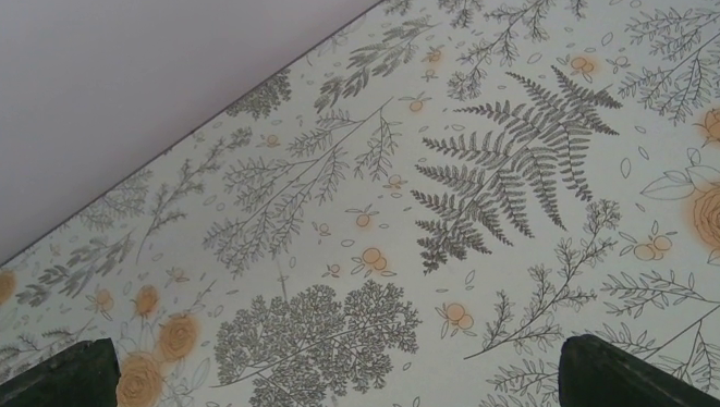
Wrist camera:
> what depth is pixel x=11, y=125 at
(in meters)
~0.29m
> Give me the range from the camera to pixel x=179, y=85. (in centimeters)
~34cm
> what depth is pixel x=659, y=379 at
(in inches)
~3in
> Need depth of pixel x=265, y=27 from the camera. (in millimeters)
~341mm
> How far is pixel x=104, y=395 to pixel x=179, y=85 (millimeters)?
~297mm
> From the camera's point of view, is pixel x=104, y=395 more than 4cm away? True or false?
true
